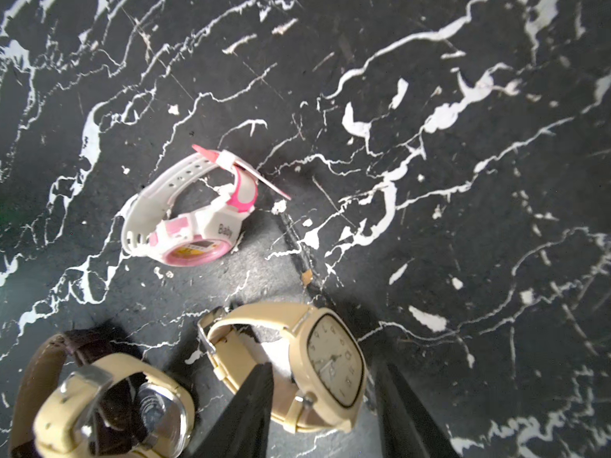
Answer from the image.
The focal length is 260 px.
(1) Which thirds line could the brown strap near (116, 407) reach without crossing the centre of the frame: left or right?
Solution: left
(2) After rotating the picture half a turn, is the brown strap near (116, 407) on the right or left of the beige watch near (334, 363)?
Solution: right
